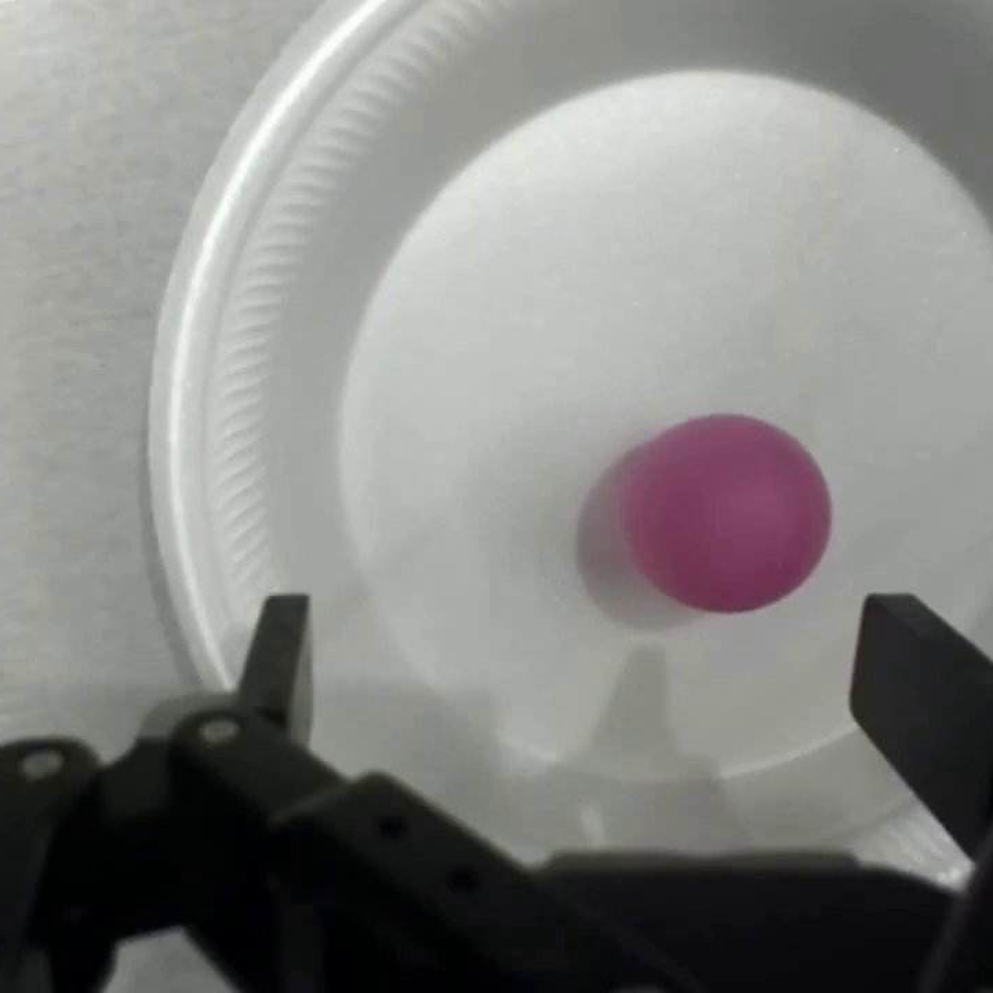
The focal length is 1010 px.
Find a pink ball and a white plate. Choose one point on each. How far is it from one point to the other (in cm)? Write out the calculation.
Pink ball: pixel (727, 513), depth ≈ 18.0 cm
White plate: pixel (545, 264), depth ≈ 20.5 cm
Difference in the image plane ≈ 5.8 cm
Depth difference = 20.5 − 18.0 = 2.5 cm
Distance = √(difference in the image plane² + depth difference²) = √(5.8² + 2.5²) = 6.3 cm
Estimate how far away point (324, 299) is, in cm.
19.7
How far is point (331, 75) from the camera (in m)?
0.178
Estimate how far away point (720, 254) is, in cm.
20.7
